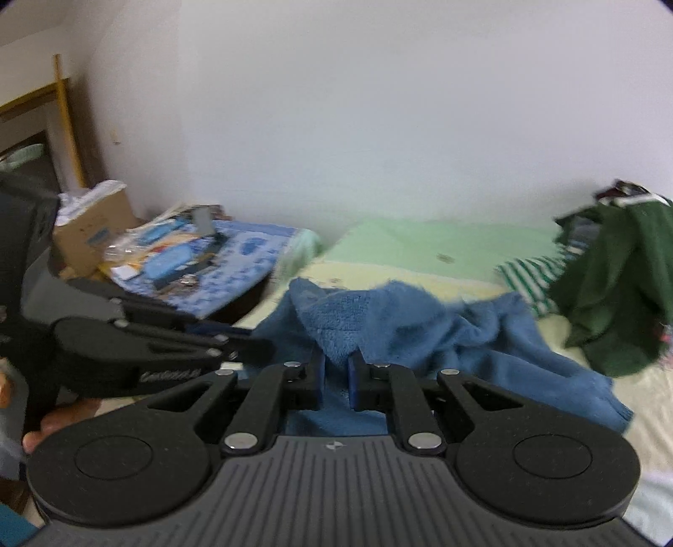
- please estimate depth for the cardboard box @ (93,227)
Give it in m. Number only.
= 0.946
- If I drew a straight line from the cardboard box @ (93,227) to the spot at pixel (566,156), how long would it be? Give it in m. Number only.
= 1.494
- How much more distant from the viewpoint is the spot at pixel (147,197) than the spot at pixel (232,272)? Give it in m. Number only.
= 0.718
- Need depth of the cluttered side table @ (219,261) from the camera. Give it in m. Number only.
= 0.773
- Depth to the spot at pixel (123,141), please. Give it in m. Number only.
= 1.295
